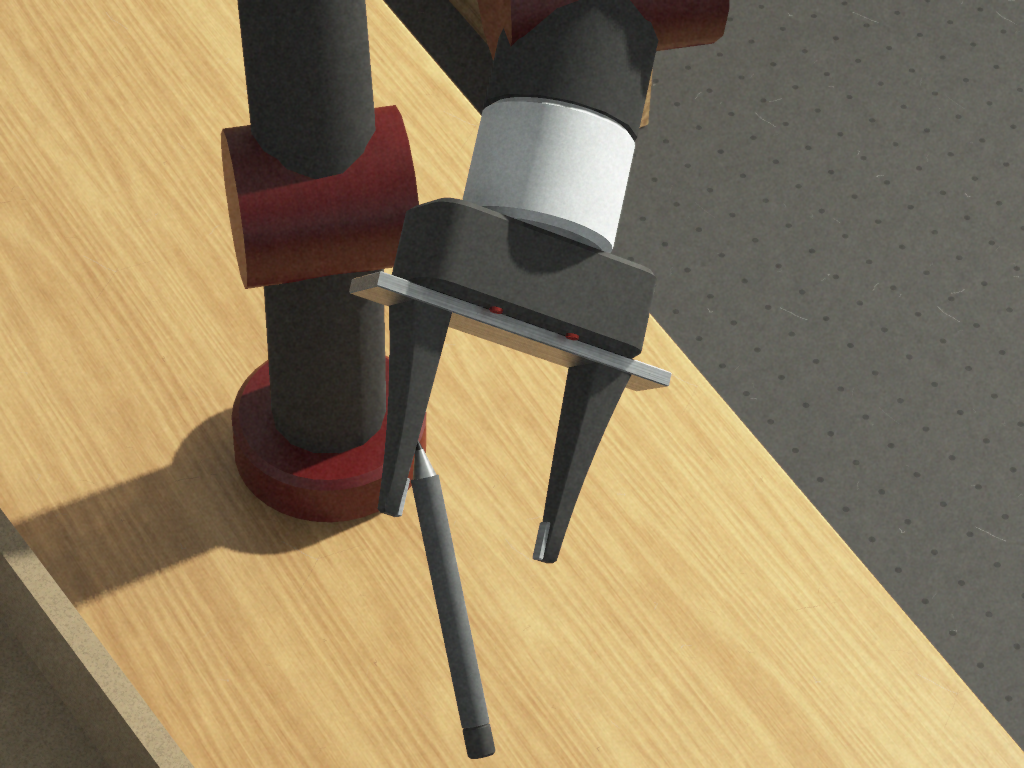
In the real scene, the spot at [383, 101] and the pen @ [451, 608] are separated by 73 centimeters, point to point.
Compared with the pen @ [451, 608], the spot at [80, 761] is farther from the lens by 36 centimeters.
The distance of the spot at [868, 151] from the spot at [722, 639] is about 120 centimeters.
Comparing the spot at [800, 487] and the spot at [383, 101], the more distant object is the spot at [800, 487].
